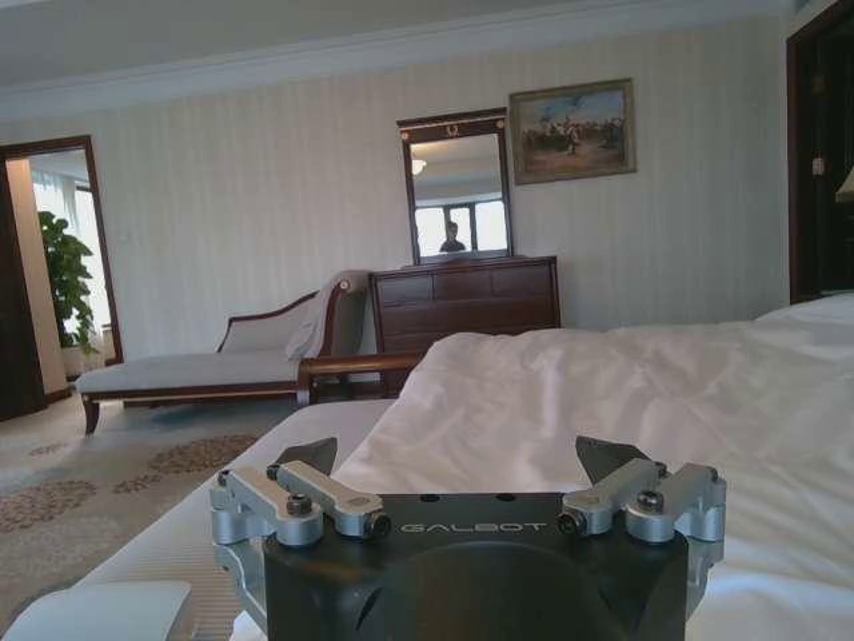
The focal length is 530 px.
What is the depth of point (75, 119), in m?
3.899
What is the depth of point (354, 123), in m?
3.686
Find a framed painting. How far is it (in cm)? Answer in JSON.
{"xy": [574, 132], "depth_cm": 353.0}
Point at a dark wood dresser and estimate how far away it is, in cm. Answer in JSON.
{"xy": [424, 303], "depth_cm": 330.2}
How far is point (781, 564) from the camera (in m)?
0.392
